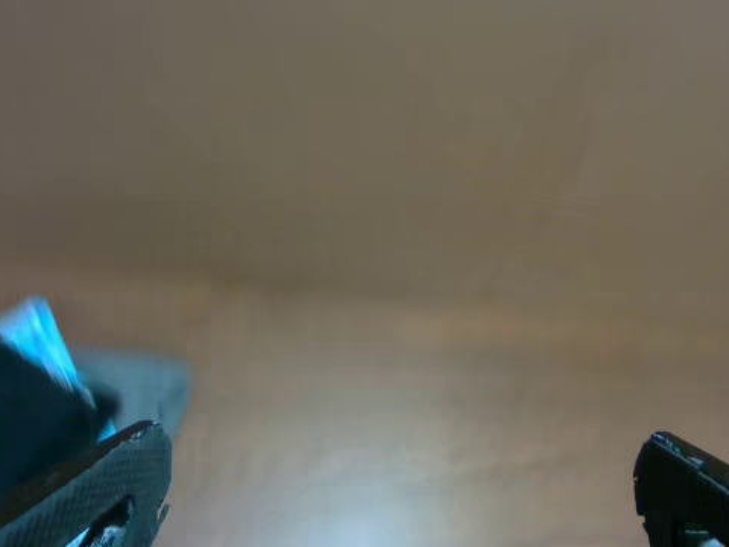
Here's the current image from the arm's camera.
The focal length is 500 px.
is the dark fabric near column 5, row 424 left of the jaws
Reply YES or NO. YES
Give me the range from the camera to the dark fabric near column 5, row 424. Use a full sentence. Seen from the camera, the dark fabric near column 5, row 424 lies at a depth of 0.380 metres.
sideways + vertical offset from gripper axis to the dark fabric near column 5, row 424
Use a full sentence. The alignment correction needed for the dark fabric near column 5, row 424 in the tool frame is 0.313 metres left and 0.200 metres down.
